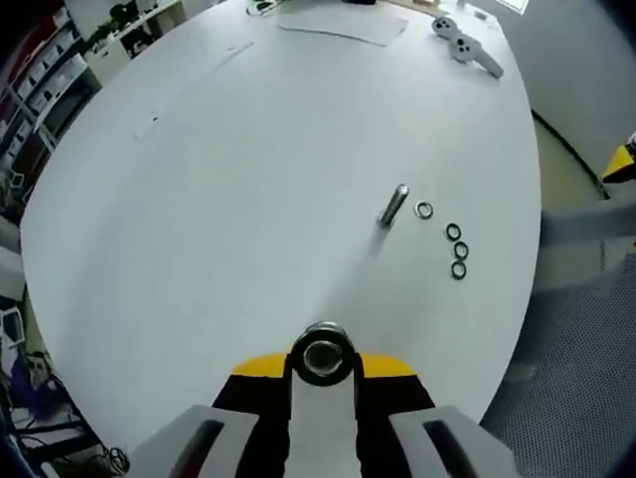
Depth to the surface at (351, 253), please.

209 mm

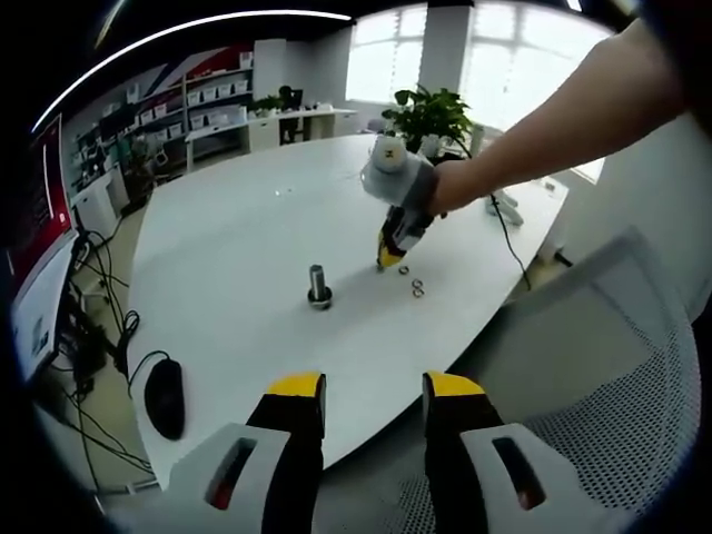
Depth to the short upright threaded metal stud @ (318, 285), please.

309 mm

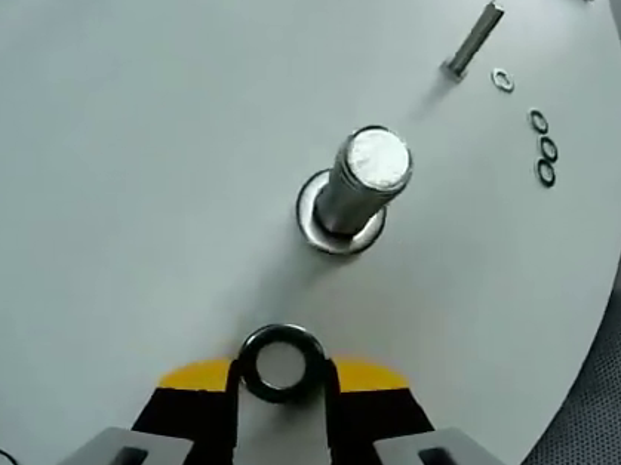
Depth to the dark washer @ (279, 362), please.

125 mm

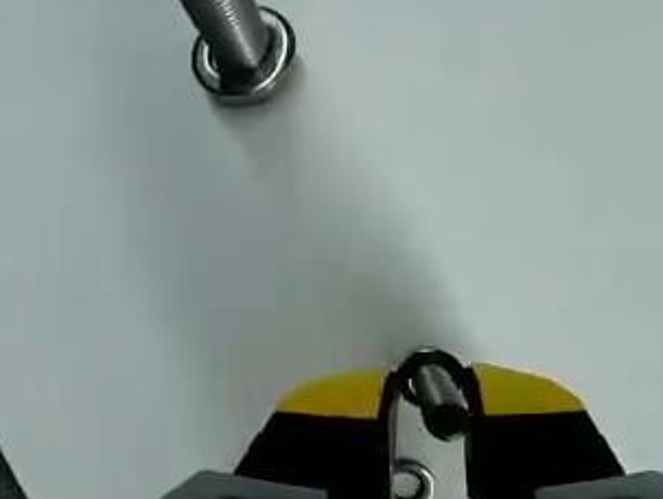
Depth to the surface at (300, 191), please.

153 mm

